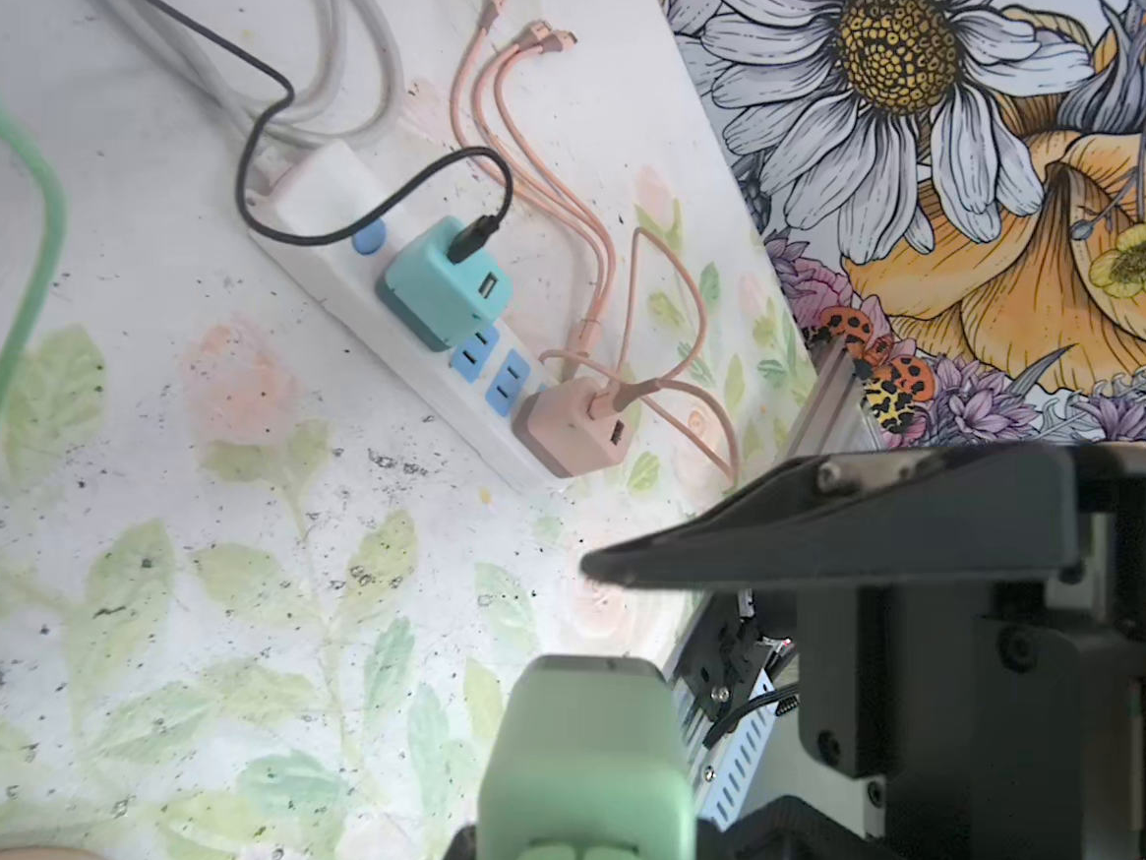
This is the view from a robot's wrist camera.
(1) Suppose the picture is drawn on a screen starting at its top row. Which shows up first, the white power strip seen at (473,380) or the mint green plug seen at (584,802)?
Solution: the white power strip
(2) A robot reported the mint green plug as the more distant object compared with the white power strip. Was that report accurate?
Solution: no
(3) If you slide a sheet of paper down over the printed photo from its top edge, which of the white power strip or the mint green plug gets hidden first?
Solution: the white power strip
